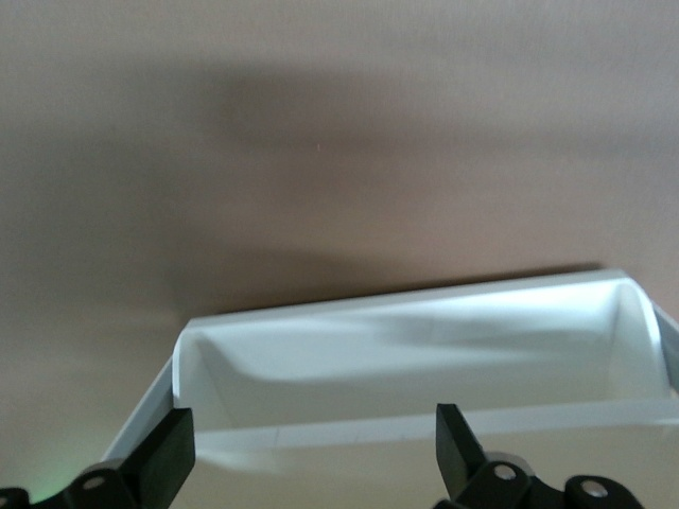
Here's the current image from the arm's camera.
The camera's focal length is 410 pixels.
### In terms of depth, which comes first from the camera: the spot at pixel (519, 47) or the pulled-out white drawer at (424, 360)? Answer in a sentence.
Of the spot at pixel (519, 47) and the pulled-out white drawer at (424, 360), the one in front from the camera's view is the spot at pixel (519, 47).

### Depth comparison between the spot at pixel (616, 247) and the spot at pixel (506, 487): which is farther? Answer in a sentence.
Between the spot at pixel (616, 247) and the spot at pixel (506, 487), the more distant from the lens is the spot at pixel (616, 247).

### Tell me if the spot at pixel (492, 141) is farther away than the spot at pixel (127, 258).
No.

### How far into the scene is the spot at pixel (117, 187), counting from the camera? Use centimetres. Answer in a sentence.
The depth of the spot at pixel (117, 187) is 22.8 cm.

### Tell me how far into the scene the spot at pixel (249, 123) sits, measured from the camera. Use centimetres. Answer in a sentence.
The distance from the camera to the spot at pixel (249, 123) comes out to 20.6 cm.

